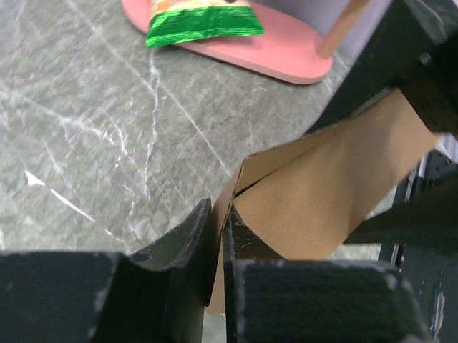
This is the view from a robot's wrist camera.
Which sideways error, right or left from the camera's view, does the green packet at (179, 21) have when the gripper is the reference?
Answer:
left
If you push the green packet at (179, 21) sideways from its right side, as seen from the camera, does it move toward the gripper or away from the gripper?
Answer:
away from the gripper
